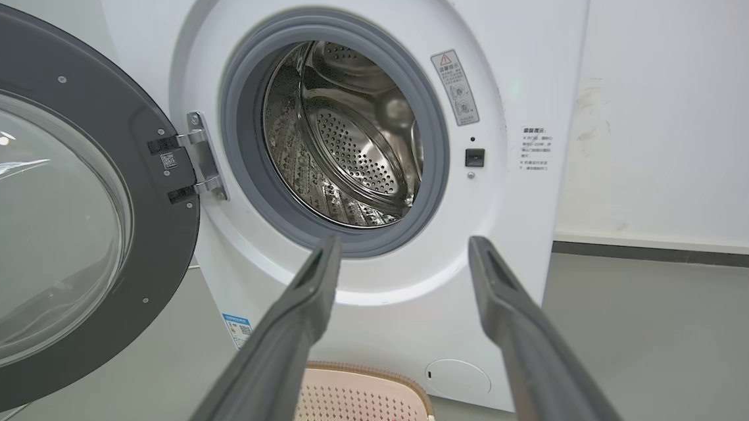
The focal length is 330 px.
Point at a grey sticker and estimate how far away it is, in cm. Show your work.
Position in the image: (445, 60)
Edge pixels: (442, 52), (471, 123)
Size in the image = sqrt((471 - 442)**2 + (123 - 52)**2) = 77 px
True size ~ 8.1 cm
Distance = focal length * true size / size in the image = 330 * 8.1 / 77 = 34.7 cm
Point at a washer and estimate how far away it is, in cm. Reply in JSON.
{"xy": [302, 117], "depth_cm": 83.8}
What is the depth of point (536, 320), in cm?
7.7
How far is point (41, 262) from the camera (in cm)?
37.4
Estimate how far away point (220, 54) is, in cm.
43.0
